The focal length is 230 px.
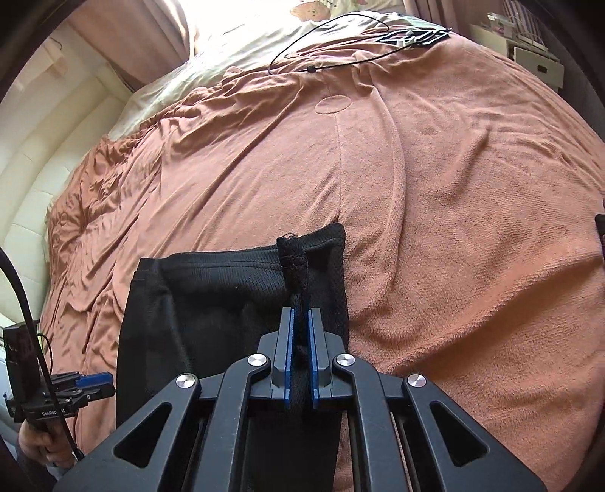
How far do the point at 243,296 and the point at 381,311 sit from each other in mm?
92

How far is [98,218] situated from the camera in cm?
55.2

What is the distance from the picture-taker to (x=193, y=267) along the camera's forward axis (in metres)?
0.197

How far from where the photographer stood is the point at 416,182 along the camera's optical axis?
17.2 centimetres

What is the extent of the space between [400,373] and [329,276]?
73 mm

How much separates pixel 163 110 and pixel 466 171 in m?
0.930

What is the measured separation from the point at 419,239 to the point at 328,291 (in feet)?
0.241

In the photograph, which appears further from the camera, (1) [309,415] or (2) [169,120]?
(2) [169,120]

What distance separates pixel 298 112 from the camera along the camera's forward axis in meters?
0.302

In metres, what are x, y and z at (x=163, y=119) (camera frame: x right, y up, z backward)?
(-0.460, 0.472, -0.611)

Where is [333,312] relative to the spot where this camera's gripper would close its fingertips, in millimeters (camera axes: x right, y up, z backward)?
(18, 6, -6)

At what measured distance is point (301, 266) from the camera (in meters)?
0.136

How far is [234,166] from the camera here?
0.938ft

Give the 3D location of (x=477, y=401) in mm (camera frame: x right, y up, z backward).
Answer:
(98, -79, -86)

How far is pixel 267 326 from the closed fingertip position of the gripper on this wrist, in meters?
0.029

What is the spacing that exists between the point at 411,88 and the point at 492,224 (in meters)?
0.236

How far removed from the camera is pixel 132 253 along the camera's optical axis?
29.3 cm

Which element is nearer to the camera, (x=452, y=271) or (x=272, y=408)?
(x=272, y=408)

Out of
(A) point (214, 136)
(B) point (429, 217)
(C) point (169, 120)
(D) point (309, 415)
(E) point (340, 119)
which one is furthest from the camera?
(C) point (169, 120)

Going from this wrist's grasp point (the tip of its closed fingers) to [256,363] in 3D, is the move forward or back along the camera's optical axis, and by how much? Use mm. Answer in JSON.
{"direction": "back", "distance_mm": 53}

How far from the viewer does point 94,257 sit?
40.0 cm

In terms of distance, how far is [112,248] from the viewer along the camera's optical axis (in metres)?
0.358

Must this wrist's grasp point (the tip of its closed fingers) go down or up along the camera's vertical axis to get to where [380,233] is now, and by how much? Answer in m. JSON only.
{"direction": "up", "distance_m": 0.054}

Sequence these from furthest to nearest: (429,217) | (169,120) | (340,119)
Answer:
(169,120), (340,119), (429,217)

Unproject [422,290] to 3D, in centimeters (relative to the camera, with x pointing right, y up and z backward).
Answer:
(7.5, -1.9, -13.3)

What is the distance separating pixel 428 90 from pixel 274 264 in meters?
0.305

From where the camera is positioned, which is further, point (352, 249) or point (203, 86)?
point (203, 86)
